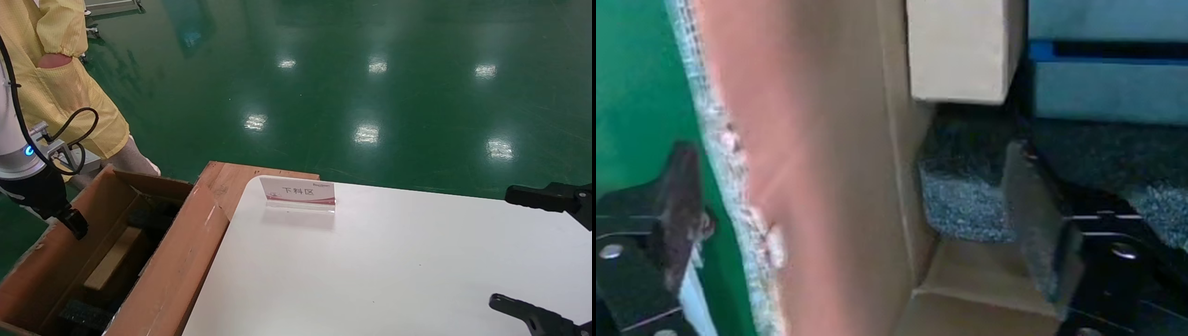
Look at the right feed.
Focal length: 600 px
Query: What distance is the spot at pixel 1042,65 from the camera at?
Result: Estimated at 34.6 cm.
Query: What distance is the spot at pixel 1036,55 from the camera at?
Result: Estimated at 34.7 cm.
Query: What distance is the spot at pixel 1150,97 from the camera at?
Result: Estimated at 34.1 cm.
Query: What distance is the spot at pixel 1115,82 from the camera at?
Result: Estimated at 34.2 cm.
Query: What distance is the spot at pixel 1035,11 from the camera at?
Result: Estimated at 34.2 cm.
